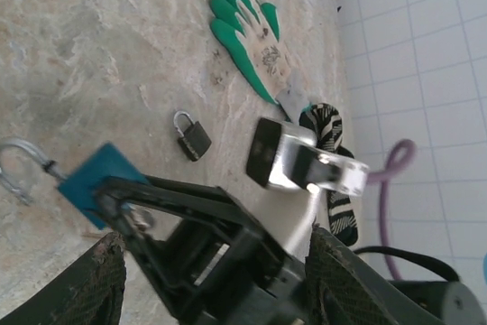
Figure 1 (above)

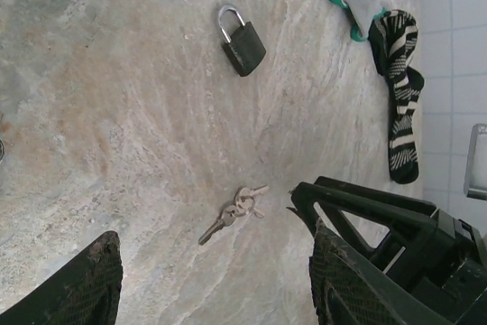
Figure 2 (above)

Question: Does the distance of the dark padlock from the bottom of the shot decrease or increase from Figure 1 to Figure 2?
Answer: increase

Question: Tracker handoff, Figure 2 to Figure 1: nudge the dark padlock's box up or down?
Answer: down

